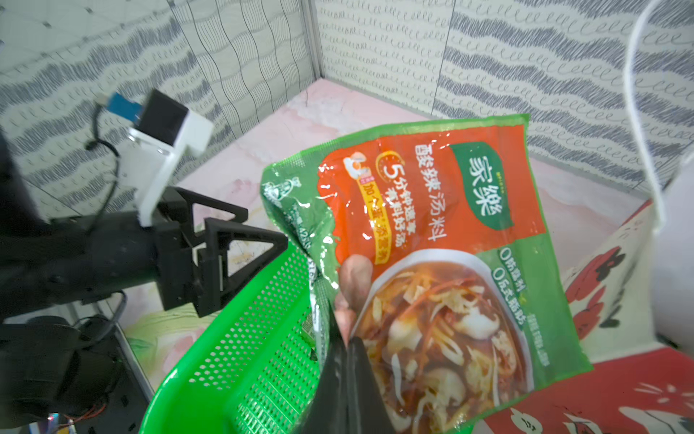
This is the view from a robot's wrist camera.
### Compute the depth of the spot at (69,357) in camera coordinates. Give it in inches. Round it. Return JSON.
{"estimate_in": 12}

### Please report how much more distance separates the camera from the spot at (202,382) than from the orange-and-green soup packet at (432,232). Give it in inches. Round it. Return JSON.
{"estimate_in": 6}

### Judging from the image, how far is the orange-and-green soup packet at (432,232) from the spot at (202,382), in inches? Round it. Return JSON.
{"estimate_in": 12}

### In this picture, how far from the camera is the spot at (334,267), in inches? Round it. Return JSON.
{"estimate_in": 4}

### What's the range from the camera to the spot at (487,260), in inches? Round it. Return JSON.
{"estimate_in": 5}

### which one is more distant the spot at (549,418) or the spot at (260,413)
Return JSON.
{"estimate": "spot at (260,413)"}

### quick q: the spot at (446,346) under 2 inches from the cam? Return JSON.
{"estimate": false}

